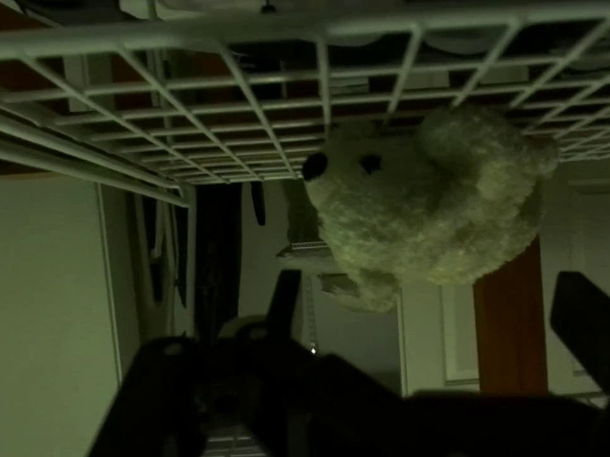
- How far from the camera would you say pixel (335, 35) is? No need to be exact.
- 5 inches
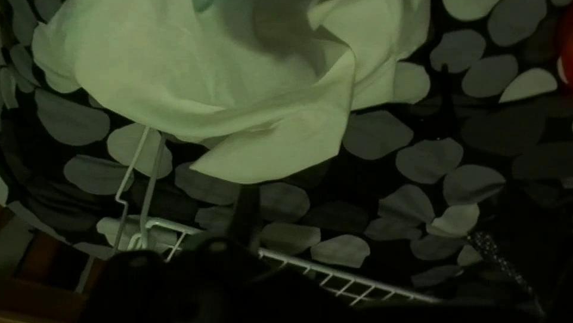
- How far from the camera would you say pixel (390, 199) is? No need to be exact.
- 23 inches
